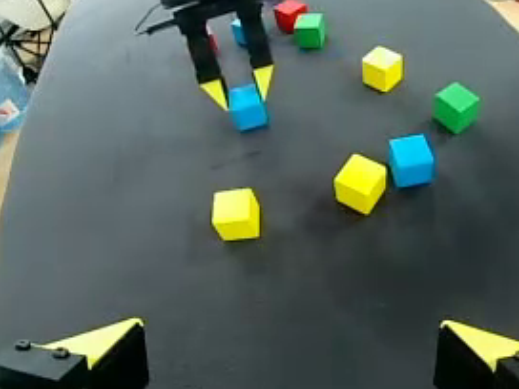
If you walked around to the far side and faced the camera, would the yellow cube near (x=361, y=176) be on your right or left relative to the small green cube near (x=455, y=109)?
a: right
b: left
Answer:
a: right
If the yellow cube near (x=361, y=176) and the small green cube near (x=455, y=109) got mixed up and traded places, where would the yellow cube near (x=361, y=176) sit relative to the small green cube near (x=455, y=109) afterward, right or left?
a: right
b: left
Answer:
a: right
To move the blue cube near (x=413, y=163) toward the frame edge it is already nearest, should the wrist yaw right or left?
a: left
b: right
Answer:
a: left
